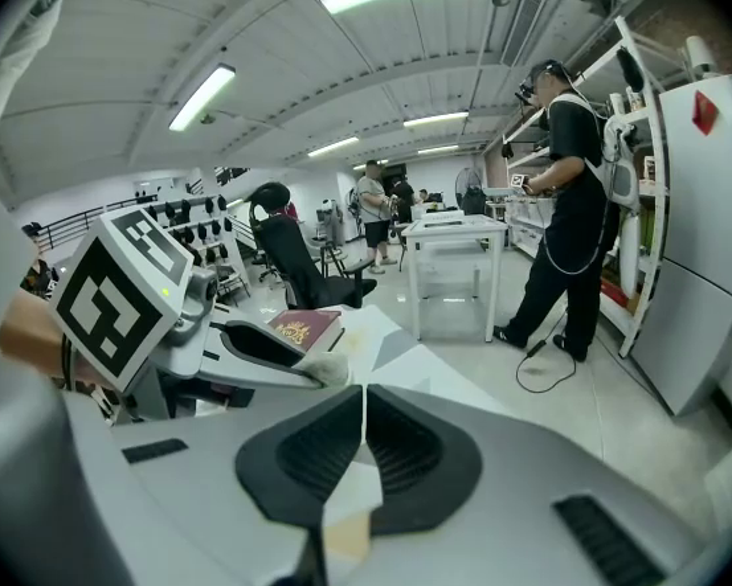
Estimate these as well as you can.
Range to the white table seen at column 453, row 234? Around 103.9 cm
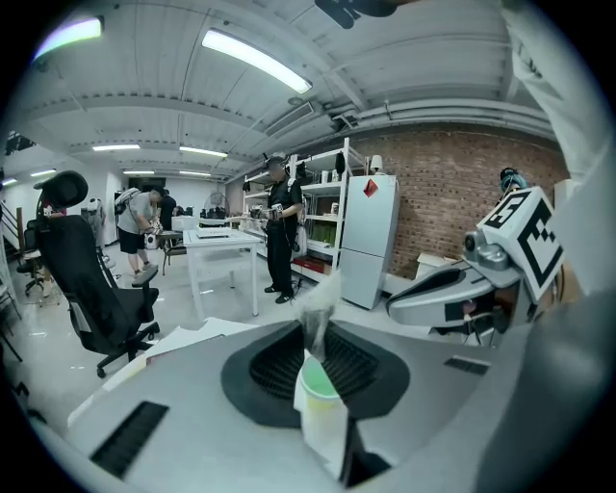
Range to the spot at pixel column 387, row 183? Around 126.7 cm
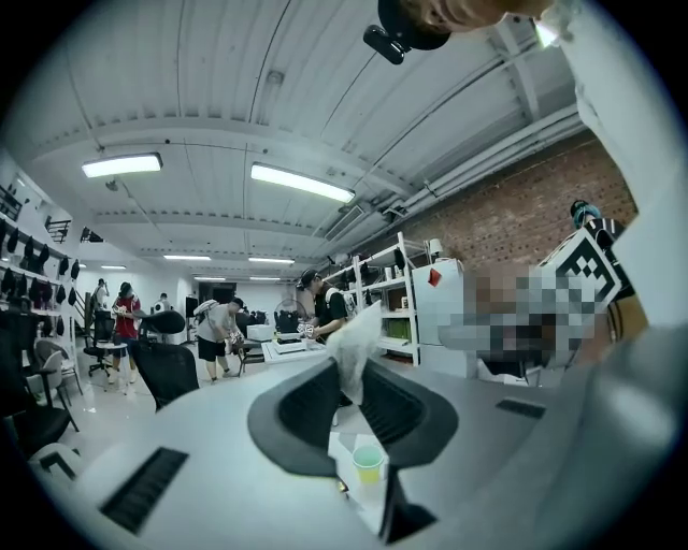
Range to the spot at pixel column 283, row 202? Around 243.0 cm
